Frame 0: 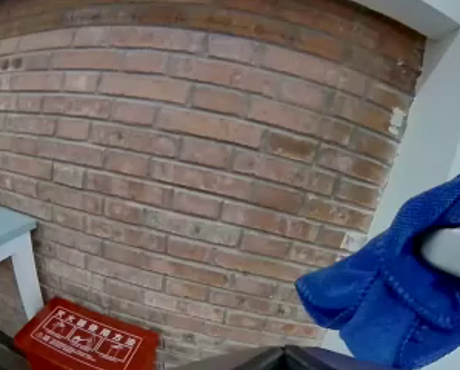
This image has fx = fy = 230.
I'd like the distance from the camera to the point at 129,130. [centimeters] About 56.0 cm.
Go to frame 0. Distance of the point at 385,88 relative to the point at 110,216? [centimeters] I'd say 74.5 cm.
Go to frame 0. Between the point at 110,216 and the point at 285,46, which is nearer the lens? That would be the point at 285,46.
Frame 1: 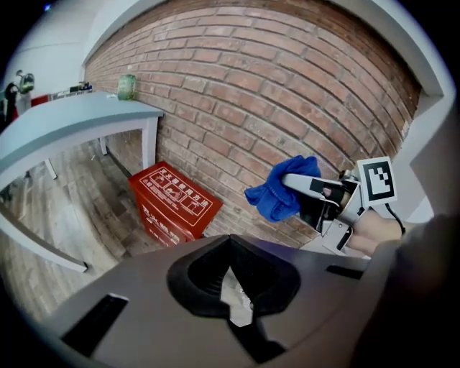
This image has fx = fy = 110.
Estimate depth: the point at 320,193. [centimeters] 13.4 cm.
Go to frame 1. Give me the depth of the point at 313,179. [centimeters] Its depth is about 14.3 cm.
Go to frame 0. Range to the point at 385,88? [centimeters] It's roughly 46.6 cm from the lens.
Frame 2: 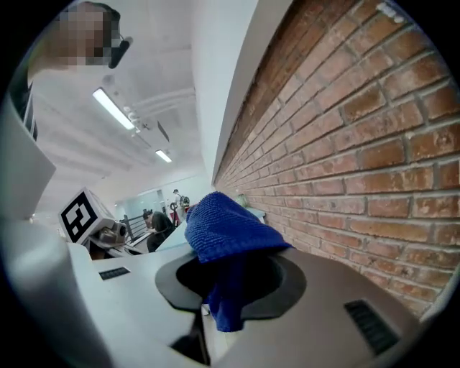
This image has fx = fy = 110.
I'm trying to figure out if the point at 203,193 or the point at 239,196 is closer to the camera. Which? Looks like the point at 239,196.
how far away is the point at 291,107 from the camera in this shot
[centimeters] 31.4 cm or so.
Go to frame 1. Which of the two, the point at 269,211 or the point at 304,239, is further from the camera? The point at 304,239 is farther.
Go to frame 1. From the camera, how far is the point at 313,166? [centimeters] 16.2 cm from the camera.
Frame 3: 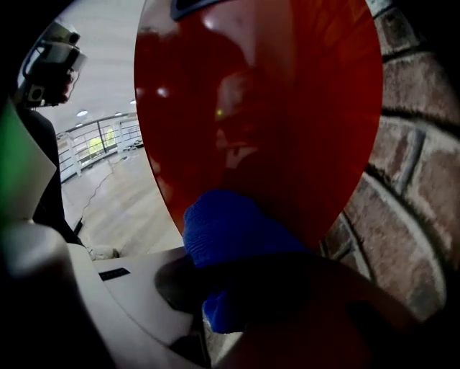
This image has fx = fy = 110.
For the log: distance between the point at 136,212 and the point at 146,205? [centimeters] Approximately 5.8 cm.
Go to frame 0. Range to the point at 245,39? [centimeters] Roughly 50.5 cm from the viewpoint.
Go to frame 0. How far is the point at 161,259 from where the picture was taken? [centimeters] Approximately 58.8 cm.
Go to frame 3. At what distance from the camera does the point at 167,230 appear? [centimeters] 35.0 cm.
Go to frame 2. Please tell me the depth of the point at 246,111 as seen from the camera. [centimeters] It's 60.0 cm away.
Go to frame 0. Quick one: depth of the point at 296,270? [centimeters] 53.6 cm, roughly.
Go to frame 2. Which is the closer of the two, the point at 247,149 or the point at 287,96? It looks like the point at 287,96 is nearer.
